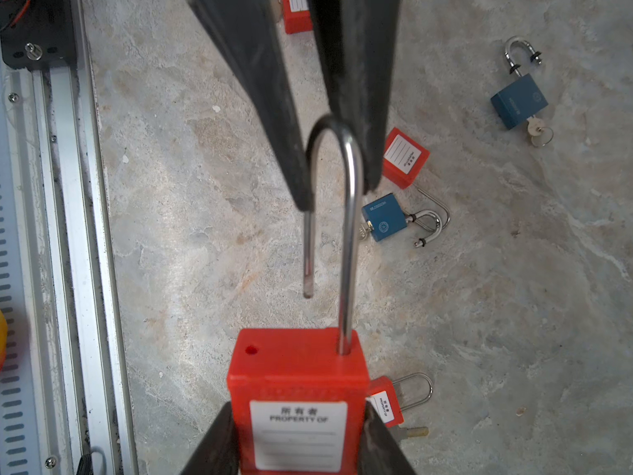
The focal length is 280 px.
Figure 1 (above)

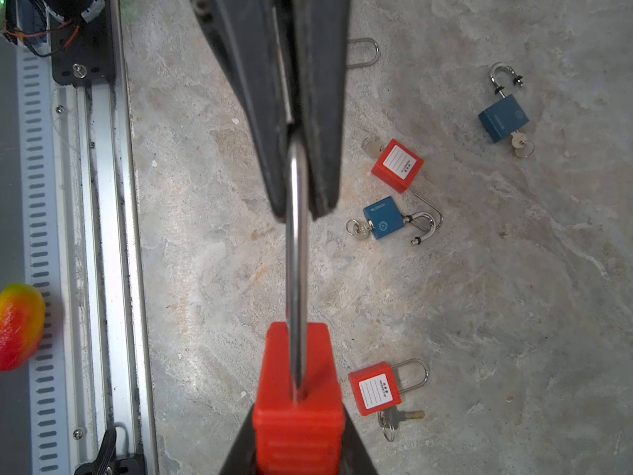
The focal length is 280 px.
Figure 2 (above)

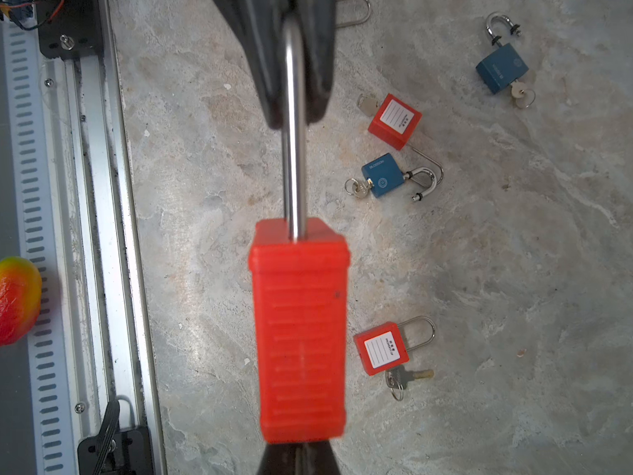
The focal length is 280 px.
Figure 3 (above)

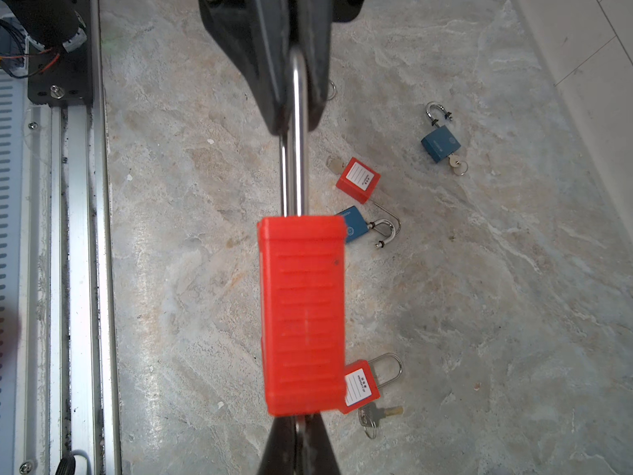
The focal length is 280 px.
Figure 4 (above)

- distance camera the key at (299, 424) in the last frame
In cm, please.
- 7.5 cm
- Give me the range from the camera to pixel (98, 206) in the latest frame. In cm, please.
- 31.7 cm
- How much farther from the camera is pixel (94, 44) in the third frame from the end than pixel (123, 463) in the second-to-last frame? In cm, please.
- 8.0 cm
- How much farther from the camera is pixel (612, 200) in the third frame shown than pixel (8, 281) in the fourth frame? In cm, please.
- 9.7 cm
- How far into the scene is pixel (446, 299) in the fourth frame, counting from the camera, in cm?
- 37.7 cm
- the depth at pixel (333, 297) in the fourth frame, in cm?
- 6.9 cm
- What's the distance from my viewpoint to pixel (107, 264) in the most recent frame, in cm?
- 30.2 cm
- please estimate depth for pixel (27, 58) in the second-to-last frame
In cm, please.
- 32.5 cm
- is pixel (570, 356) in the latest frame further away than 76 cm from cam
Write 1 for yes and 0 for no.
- 0
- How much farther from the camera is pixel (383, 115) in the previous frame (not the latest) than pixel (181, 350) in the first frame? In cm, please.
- 6.1 cm
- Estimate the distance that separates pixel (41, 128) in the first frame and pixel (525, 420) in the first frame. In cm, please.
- 59.5 cm
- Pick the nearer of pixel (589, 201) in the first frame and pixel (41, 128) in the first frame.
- pixel (41, 128) in the first frame
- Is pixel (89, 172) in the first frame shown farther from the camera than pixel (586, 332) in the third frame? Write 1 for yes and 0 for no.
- 0
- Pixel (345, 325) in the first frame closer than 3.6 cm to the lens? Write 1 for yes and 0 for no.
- 0
